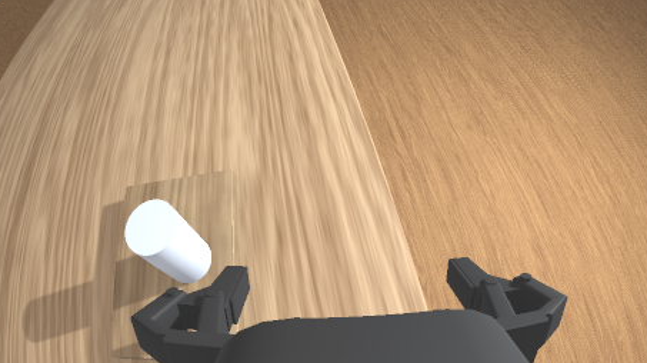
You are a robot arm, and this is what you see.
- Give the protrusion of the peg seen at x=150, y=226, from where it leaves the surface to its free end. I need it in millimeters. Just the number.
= 61
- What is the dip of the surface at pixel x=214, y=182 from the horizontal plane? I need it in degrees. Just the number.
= 0
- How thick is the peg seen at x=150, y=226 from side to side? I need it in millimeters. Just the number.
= 37
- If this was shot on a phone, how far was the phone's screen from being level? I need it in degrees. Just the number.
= 31
